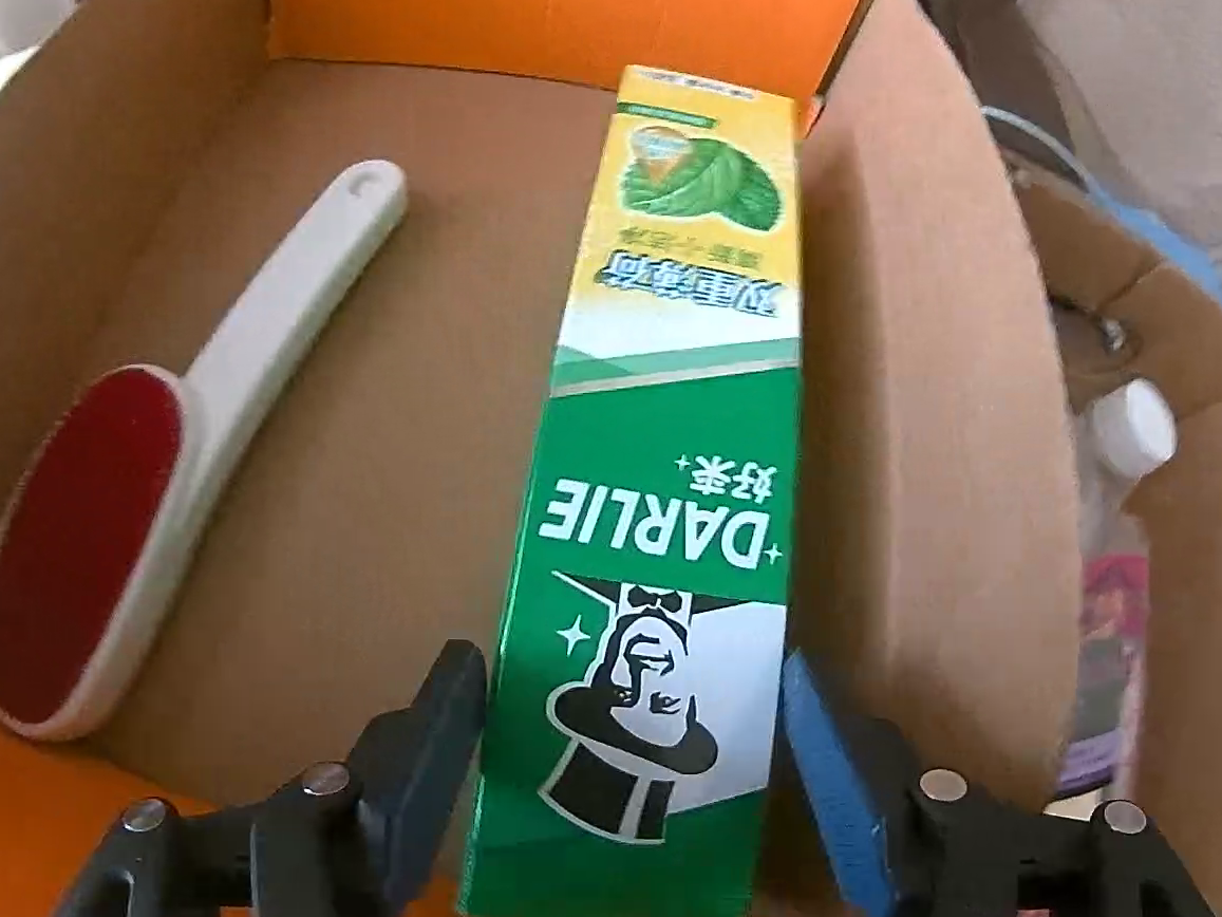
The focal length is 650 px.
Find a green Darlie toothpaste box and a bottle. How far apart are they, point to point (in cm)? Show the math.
Green Darlie toothpaste box: pixel (672, 515), depth ≈ 12.6 cm
Bottle: pixel (1131, 425), depth ≈ 15.5 cm
Gap in the image plane ≈ 14.5 cm
Depth gap = 15.5 - 12.6 = 2.9 cm
Total distance = √(gap in the image plane² + depth gap²) = √(14.5² + 2.9²) = 14.8 cm
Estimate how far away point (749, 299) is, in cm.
14.7
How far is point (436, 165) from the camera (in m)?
0.195
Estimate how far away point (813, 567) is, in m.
0.169
